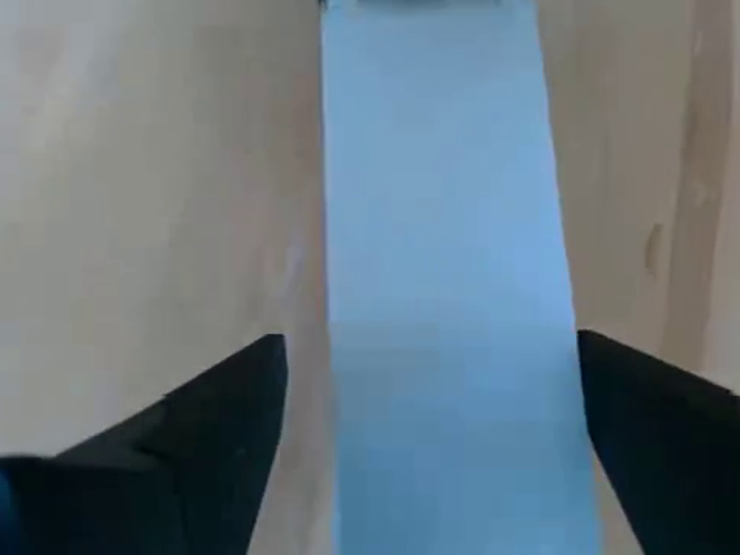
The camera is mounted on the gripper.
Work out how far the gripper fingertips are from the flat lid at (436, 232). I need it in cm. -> 2.9 centimeters
